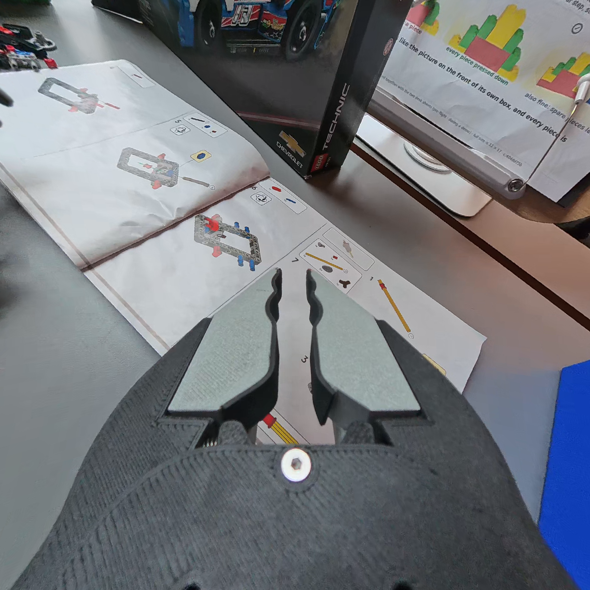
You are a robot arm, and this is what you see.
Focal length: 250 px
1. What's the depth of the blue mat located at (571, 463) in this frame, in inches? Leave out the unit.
6.8
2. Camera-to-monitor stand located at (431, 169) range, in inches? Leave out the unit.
14.2
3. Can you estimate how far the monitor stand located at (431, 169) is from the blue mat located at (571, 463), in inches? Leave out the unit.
14.0
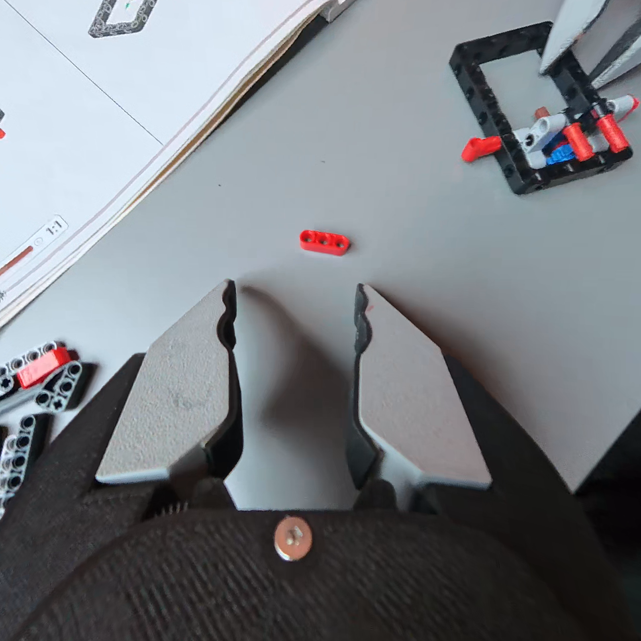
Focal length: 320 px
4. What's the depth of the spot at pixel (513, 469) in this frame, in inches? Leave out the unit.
2.7
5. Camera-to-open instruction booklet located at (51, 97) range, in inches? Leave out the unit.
6.5
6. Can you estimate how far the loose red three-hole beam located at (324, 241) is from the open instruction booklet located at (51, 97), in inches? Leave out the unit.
6.9
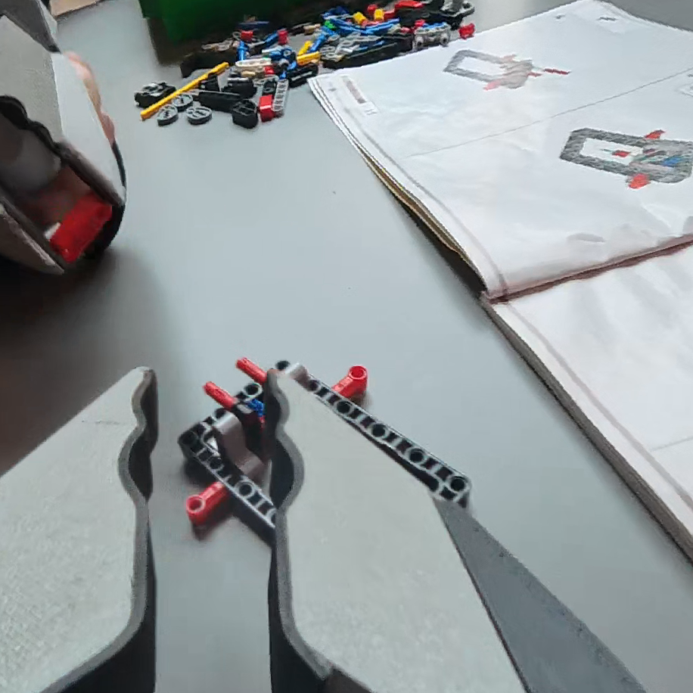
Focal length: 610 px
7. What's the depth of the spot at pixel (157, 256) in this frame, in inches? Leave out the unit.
12.7
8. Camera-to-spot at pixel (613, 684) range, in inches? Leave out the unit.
2.8
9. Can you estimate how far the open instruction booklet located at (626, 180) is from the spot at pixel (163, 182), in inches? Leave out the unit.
9.7
